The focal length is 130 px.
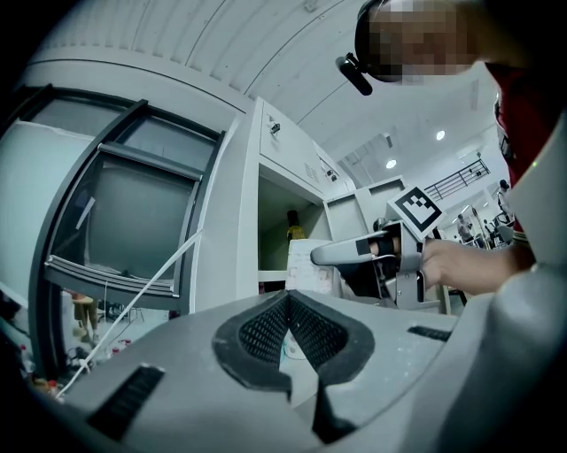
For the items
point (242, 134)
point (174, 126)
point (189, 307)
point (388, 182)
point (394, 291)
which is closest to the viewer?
point (394, 291)

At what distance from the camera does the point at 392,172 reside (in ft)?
15.645

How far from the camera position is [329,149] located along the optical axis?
1.719m

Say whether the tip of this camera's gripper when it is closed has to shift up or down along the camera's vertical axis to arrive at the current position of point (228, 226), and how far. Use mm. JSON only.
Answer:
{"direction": "up", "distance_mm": 51}

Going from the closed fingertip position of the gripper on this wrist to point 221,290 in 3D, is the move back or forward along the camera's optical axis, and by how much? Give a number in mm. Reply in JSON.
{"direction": "forward", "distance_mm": 77}

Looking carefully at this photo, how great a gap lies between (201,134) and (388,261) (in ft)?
5.750

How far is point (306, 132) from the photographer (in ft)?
5.329

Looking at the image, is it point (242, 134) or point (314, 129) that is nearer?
point (242, 134)

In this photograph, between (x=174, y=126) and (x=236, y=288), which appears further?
(x=174, y=126)

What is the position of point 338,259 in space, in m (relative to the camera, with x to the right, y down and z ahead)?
(0.067, 0.043, 0.158)

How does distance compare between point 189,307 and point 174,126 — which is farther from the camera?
point 174,126

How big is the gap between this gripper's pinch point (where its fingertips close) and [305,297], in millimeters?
16

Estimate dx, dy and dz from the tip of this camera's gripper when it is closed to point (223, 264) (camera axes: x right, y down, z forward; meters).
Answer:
(-0.107, 0.010, 0.091)

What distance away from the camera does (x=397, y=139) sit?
11.042 feet

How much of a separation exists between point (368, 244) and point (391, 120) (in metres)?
2.130

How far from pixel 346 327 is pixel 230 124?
1666 mm

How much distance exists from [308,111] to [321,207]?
5.423ft

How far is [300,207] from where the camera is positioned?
1.515 feet

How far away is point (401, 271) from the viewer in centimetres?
12.0

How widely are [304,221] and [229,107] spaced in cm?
142.3

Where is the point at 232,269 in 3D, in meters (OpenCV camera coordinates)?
(-0.070, 0.058, 0.167)

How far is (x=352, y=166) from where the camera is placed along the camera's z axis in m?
4.580

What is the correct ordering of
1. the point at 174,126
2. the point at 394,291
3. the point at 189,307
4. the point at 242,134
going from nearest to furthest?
the point at 394,291
the point at 242,134
the point at 189,307
the point at 174,126

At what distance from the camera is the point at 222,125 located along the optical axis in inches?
44.64

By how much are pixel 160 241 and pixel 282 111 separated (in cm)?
180.5

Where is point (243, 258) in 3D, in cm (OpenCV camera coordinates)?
(-5.4, 4.3, 16.8)

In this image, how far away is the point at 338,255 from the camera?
15.9 centimetres
